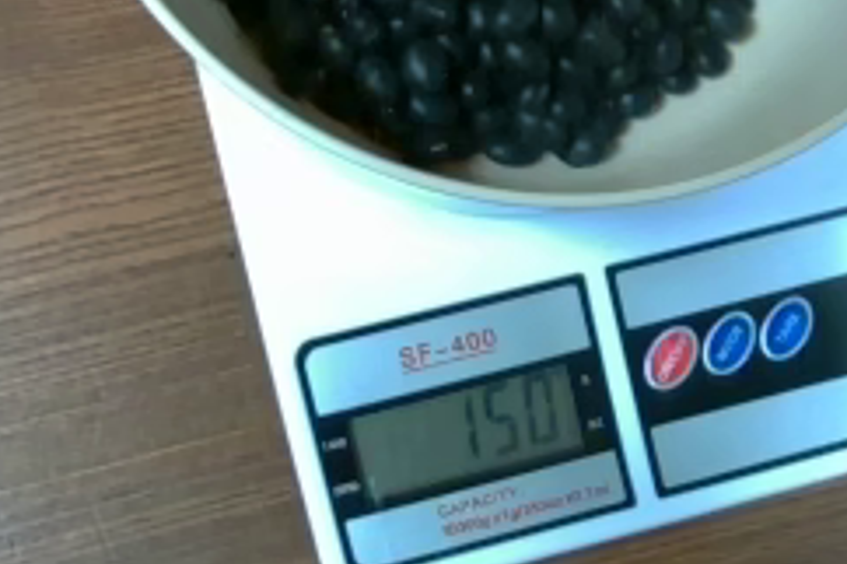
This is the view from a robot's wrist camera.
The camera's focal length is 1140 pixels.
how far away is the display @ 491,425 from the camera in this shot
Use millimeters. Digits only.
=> 261
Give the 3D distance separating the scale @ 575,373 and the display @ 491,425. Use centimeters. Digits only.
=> 2.3
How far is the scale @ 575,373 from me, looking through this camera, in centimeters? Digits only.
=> 26.3
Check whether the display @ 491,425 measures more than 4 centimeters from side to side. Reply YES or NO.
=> NO.
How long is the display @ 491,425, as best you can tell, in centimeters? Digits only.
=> 5.0
